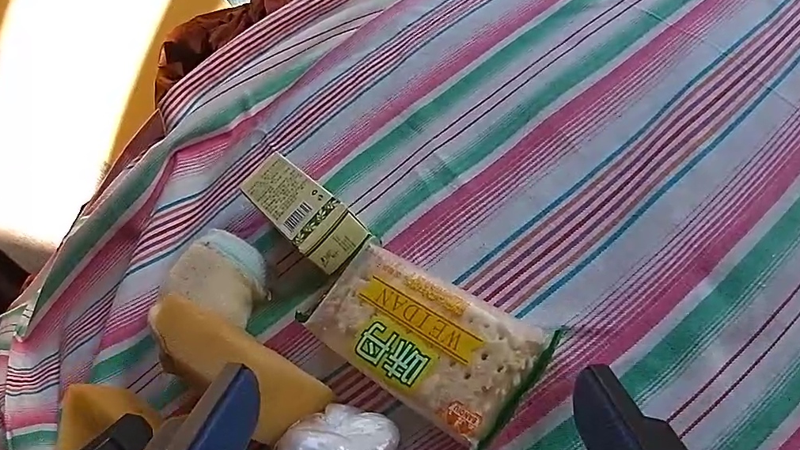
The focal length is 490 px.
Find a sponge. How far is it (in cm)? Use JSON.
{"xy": [247, 340], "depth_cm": 17.0}
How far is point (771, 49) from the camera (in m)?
0.194
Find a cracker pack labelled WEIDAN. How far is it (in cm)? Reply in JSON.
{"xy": [434, 338], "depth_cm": 18.2}
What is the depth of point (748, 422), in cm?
13.1
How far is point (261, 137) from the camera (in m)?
0.325
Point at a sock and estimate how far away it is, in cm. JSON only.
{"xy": [215, 272], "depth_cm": 22.8}
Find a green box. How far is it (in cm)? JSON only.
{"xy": [308, 221], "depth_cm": 22.4}
